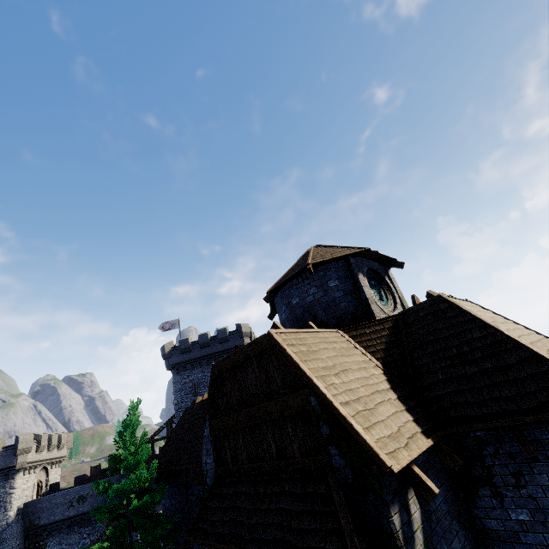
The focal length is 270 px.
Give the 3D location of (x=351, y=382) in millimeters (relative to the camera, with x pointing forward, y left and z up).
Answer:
(6527, -1826, -2560)

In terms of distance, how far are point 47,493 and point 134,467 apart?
1366 inches

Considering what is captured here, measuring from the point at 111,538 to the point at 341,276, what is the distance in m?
16.5

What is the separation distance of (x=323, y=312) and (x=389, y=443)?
538cm

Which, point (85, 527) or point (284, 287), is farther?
point (85, 527)

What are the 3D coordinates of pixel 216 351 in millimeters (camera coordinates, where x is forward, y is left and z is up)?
(35094, 7403, -9815)

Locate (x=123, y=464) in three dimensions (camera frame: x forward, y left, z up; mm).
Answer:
(13359, 7369, -9247)

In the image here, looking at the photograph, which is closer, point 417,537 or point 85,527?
point 417,537

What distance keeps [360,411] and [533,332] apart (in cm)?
813

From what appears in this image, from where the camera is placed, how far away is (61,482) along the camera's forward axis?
115 feet

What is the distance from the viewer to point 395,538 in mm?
4328

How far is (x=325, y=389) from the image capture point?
5.77m

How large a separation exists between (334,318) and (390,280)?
4132mm

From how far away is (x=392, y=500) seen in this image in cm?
462

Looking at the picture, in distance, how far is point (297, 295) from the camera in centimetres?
1103

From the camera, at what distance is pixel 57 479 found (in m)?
37.5

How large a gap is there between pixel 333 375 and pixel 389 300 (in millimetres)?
6369

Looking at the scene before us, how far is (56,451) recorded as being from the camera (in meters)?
37.2

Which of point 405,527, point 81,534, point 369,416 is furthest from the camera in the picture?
point 81,534

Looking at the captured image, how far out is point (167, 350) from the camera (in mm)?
35406

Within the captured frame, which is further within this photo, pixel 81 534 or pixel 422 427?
pixel 81 534

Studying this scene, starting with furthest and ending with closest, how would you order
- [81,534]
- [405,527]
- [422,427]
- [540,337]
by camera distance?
[81,534] → [540,337] → [422,427] → [405,527]

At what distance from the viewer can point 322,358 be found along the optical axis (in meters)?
7.05
